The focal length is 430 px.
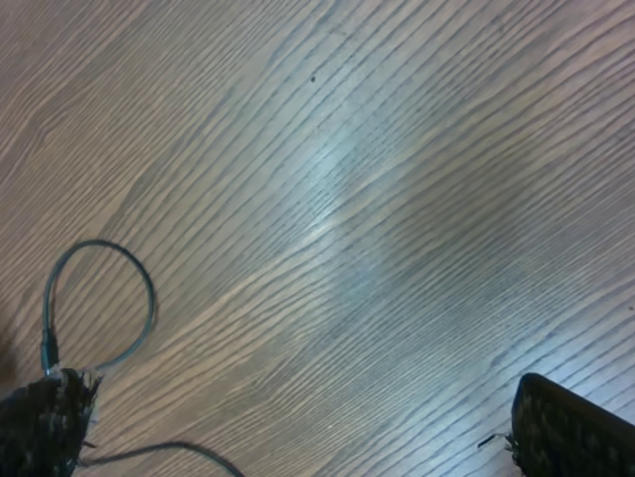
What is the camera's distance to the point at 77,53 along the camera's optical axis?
0.342 meters

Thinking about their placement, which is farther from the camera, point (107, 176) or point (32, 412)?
point (107, 176)

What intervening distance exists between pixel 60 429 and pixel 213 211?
273 millimetres

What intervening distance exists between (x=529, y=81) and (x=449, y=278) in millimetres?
147

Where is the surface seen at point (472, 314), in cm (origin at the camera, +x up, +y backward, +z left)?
(-5.7, -32.6, -11.7)

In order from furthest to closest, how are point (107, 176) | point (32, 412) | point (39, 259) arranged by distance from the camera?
point (39, 259) → point (107, 176) → point (32, 412)

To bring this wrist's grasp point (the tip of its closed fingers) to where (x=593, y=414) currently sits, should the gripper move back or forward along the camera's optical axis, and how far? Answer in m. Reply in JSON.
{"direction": "back", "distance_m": 0.020}

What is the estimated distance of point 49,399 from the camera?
0.079 m

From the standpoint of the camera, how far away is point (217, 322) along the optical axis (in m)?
0.363

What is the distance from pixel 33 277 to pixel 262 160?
0.246m

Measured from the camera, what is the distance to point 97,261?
0.373 m

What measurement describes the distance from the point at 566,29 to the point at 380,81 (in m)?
0.124

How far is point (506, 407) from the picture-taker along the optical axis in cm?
33.4

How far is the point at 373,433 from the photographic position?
0.356 meters

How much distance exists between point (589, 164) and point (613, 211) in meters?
0.036

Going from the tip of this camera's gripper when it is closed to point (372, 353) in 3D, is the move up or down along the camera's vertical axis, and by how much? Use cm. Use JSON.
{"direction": "down", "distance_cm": 5.7}

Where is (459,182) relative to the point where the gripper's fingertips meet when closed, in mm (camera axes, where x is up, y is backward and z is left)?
(75, -216, -105)

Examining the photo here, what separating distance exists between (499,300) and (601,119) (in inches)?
5.52

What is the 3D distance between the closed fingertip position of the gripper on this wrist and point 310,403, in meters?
0.286

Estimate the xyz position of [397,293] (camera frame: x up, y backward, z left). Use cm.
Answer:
(-4.2, -33.3, -6.2)

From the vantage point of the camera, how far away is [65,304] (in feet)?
1.267

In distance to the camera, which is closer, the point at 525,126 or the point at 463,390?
the point at 525,126

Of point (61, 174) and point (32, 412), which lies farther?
point (61, 174)

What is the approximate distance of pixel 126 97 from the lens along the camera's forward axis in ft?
1.122

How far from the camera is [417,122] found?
1.013ft

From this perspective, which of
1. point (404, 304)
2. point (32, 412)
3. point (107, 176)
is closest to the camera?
point (32, 412)

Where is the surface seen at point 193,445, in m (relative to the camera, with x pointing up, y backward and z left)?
(-0.190, -0.389, 0.113)
